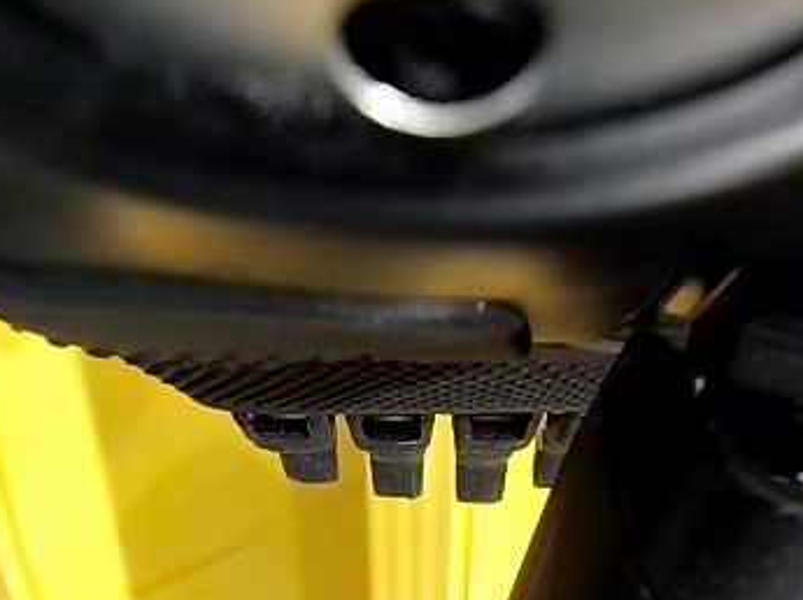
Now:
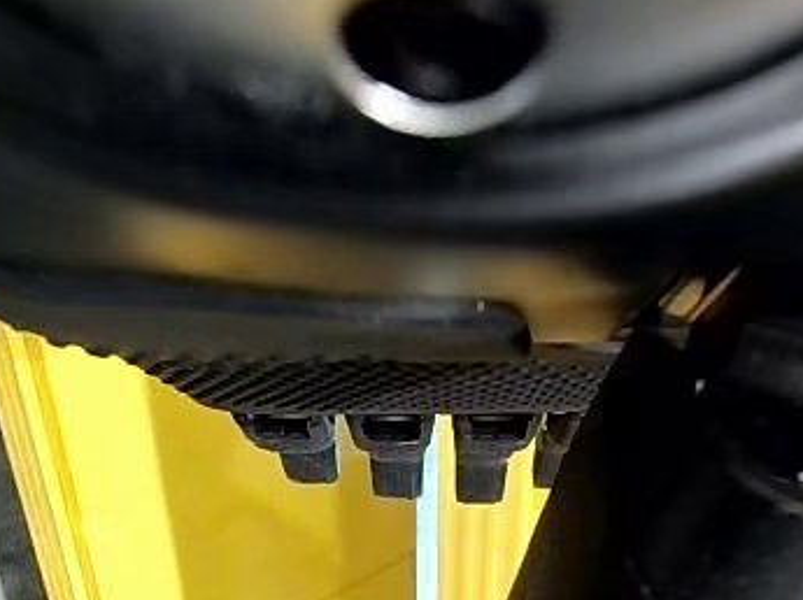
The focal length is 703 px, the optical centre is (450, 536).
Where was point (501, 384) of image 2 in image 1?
on the gripper
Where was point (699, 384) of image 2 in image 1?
on the gripper
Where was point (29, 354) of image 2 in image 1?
out of view
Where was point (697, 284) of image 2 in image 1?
on the gripper
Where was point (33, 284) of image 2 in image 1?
on the gripper
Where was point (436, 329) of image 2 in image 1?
on the gripper
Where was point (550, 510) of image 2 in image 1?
on the gripper
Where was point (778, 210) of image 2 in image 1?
on the gripper
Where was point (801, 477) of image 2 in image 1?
on the gripper
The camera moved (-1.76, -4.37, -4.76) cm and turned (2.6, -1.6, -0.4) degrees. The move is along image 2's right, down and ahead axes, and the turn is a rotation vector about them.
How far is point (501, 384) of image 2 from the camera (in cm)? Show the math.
In image 1: it moves with the camera, so can't triangulate
Estimated depth ≈ 9.5 cm
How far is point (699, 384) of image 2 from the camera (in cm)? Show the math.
In image 1: it moves with the camera, so can't triangulate
Estimated depth ≈ 5.9 cm
